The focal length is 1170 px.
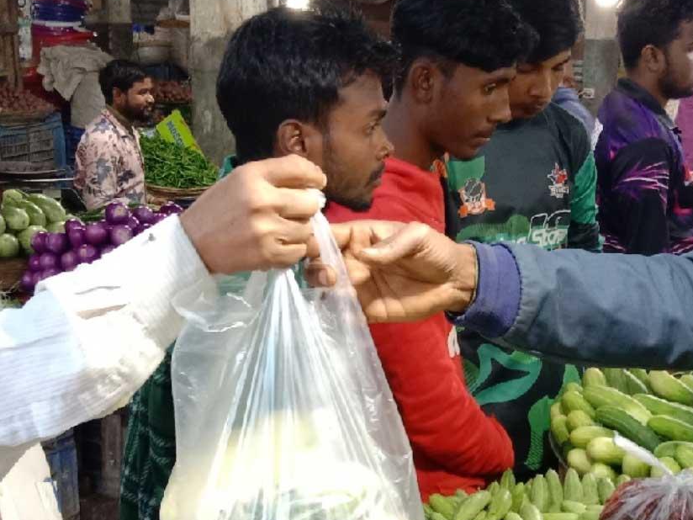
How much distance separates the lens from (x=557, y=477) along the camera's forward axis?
10.2ft

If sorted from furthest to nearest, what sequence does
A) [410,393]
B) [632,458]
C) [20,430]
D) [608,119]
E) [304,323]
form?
[608,119], [632,458], [410,393], [304,323], [20,430]

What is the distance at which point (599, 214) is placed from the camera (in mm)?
4924

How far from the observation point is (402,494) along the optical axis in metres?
1.72

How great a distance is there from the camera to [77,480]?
19.0 feet

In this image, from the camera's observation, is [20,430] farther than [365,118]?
No

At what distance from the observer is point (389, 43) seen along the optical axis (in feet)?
9.35

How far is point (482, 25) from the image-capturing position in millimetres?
3193

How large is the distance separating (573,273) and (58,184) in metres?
5.66

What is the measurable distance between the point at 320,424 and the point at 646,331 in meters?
0.60

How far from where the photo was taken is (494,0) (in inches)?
130

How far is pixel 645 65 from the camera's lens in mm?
5404

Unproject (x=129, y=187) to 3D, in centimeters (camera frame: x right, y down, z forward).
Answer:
(-128, -43, 721)

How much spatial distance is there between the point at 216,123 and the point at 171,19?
3599 mm

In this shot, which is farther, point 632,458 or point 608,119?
point 608,119

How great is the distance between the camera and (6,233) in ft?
19.0

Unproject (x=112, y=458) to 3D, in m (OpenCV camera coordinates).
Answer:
(-1.16, 0.99, 5.96)

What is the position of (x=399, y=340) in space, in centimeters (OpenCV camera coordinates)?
(12, 18, 257)

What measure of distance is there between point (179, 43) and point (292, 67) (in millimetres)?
10594

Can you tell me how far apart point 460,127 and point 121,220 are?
2.93 meters

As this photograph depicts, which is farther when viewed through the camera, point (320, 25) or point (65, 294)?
point (320, 25)

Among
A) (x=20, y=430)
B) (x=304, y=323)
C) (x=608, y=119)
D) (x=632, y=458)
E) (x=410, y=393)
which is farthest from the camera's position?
(x=608, y=119)

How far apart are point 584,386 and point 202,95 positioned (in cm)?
634
